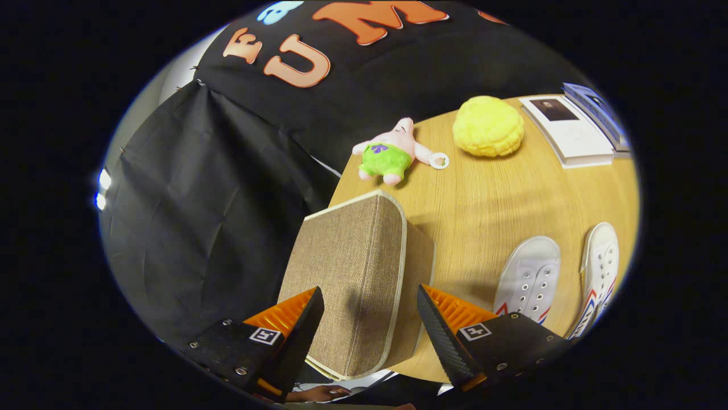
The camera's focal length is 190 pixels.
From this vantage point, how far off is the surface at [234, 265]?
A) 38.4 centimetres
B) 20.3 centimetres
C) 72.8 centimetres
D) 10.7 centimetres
C

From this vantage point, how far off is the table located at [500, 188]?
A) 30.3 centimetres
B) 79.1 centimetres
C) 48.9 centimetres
A

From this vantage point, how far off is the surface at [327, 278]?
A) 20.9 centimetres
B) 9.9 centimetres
A

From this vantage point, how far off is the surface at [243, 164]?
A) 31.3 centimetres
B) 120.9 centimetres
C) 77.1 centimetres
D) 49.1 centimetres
C

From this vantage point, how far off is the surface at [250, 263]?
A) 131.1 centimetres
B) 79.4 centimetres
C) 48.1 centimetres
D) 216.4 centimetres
B

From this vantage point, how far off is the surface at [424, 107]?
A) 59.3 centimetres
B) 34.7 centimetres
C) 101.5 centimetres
A

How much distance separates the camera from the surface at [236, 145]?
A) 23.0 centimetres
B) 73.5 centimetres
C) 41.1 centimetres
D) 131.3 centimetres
B

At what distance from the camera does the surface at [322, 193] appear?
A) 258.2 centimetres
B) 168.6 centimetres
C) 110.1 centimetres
C

